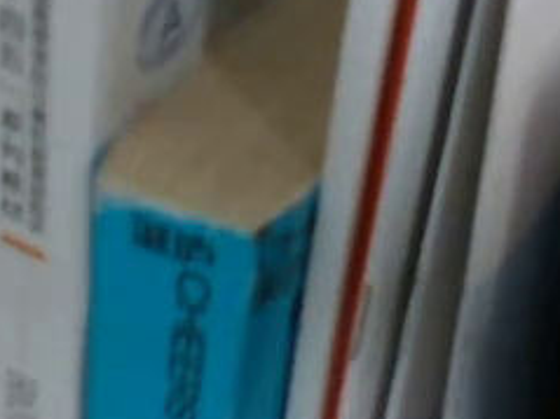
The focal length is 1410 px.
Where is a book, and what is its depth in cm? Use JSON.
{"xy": [207, 207], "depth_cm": 18.0}
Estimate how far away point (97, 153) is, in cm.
18.4
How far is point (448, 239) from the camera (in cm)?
18.0
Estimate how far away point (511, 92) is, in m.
0.164
